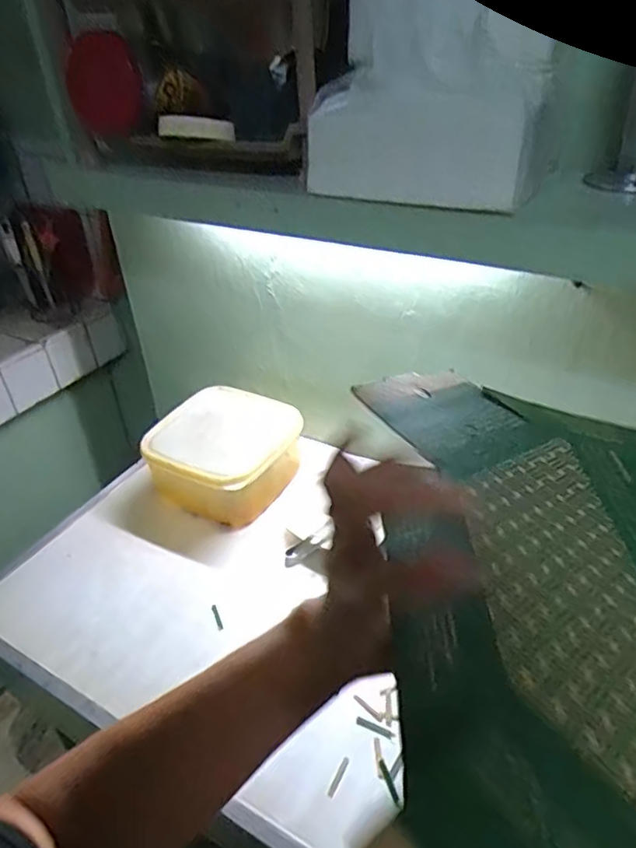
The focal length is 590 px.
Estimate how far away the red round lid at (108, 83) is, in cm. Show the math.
Edge pixels: (104, 30), (104, 137)
Actual size ~ 13.8 cm
Size in pixels = 137 - 30 = 107 px
Depth = focal length * actual size / size in pixels = 590 * 13.8 / 107 = 76.1 cm
